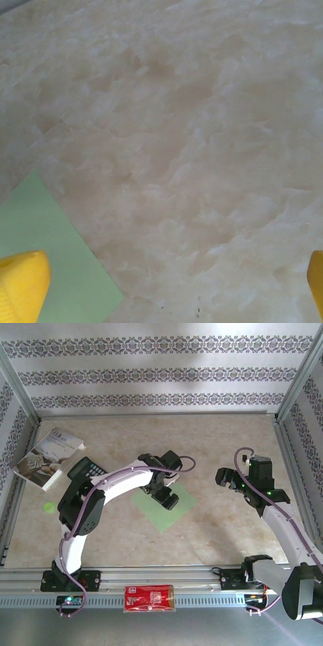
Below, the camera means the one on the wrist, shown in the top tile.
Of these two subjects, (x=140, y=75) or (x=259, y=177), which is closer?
(x=259, y=177)

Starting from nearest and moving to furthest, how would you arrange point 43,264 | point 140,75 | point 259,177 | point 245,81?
point 43,264, point 259,177, point 245,81, point 140,75

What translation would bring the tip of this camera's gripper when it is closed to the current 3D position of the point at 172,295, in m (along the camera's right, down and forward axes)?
(0.003, 0.080, 0.135)

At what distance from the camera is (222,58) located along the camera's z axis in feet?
0.926

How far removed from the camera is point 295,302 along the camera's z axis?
191 millimetres

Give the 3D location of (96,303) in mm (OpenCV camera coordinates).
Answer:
(-61, 135, 252)

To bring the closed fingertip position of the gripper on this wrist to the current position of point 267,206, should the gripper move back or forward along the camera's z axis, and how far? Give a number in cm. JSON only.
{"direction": "forward", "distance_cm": 12.8}

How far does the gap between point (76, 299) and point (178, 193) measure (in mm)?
144

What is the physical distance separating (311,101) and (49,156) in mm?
296

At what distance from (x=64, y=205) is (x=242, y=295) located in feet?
0.674

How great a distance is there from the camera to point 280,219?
0.698ft

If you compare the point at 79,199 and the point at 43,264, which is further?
the point at 79,199

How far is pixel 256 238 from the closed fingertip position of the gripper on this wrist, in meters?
0.146

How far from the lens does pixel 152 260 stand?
0.800 ft

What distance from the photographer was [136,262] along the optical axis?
9.82 inches

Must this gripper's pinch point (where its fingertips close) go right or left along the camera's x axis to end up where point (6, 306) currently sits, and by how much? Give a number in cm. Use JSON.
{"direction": "left", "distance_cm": 4.9}

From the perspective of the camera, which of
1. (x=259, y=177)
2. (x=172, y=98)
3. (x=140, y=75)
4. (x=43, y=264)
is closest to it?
(x=43, y=264)

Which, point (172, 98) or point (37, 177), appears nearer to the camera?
point (172, 98)

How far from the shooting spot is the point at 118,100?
0.319 meters

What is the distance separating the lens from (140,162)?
281mm

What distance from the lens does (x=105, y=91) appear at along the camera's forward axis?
1.086 ft

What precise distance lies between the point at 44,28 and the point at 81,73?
5.20 inches

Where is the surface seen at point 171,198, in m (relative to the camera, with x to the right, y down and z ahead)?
(0.010, 0.035, 0.256)

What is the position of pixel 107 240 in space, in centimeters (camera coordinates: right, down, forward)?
(-5.3, 7.9, 26.8)

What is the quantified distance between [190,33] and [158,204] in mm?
201

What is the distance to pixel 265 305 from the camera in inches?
7.81

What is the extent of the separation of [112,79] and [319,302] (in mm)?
311
